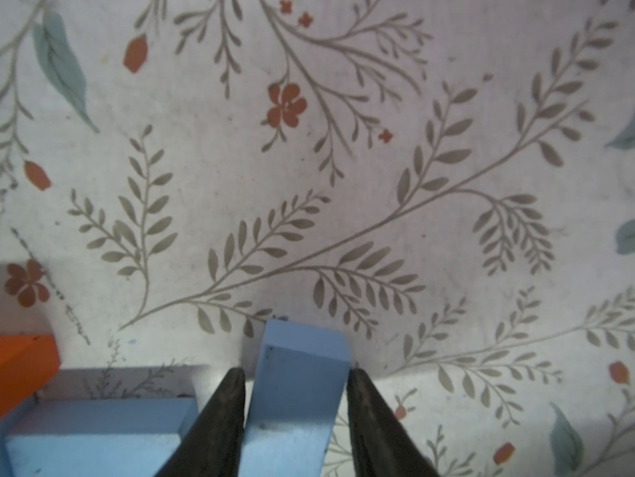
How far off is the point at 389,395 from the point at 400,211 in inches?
2.58

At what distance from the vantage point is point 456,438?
11.0cm

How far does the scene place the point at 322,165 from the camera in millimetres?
87

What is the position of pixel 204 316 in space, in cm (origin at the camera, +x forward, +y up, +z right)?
(9.4, -2.6, -4.1)

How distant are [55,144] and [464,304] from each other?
14.7 cm

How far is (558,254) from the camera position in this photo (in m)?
0.098

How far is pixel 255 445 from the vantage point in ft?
0.280

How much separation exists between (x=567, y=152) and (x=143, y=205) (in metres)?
0.139

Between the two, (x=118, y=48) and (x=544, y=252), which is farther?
(x=544, y=252)

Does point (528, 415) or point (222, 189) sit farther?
point (528, 415)

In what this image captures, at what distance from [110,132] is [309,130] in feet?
0.211

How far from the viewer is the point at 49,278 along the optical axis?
8.8 cm

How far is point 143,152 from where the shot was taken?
0.082 m

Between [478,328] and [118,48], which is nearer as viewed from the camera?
[118,48]

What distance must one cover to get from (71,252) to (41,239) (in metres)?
0.011

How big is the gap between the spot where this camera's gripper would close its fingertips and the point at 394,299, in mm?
45

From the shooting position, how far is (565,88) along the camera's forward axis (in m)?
0.088

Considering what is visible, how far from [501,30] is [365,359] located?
0.355 ft

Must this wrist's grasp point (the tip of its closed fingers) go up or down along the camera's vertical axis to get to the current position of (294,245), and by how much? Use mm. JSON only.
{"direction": "up", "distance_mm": 47}

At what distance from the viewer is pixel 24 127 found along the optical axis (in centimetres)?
7.8

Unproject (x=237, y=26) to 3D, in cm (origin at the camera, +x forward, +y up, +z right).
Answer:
(7.7, 5.9, -2.4)

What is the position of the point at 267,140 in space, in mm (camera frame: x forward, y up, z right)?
(84, 30, -16)

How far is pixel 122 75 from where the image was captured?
0.077 meters

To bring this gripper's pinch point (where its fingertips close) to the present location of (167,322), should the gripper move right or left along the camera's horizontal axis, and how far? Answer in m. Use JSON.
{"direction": "left", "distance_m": 0.048}

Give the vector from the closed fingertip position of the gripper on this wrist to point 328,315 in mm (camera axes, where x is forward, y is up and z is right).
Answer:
(1, 23, 11)
